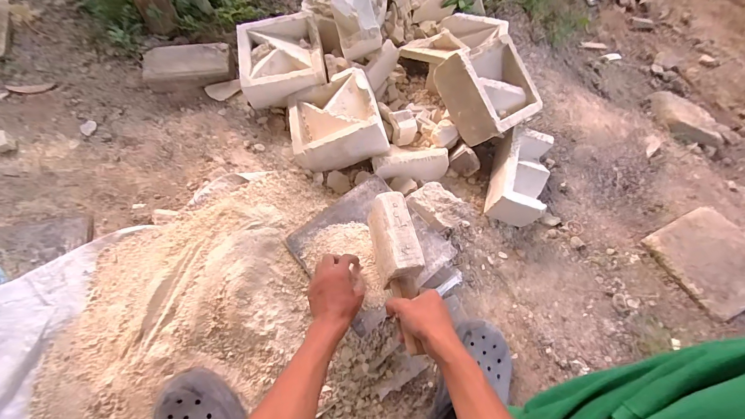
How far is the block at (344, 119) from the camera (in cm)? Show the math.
Edge pixels: (291, 138), (378, 106)
Real size ~ 22.1 cm
Apparent size = sqrt((378 - 291)**2 + (138 - 106)**2) = 93 px
Focal length ~ 330 px
Distance from the camera = focal length * real size / apparent size = 330 * 22.1 / 93 = 78.4 cm
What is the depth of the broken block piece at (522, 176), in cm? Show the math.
Edge pixels: (532, 129), (512, 225)
Real size ~ 22.8 cm
Apparent size = sqrt((532 - 512)**2 + (225 - 129)**2) = 98 px
Distance from the camera = focal length * real size / apparent size = 330 * 22.8 / 98 = 76.8 cm
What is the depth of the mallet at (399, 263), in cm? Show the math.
Edge pixels: (382, 193), (423, 354)
Real size ~ 26.2 cm
Apparent size = sqrt((423 - 382)**2 + (354 - 193)**2) = 166 px
Distance from the camera = focal length * real size / apparent size = 330 * 26.2 / 166 = 52.1 cm
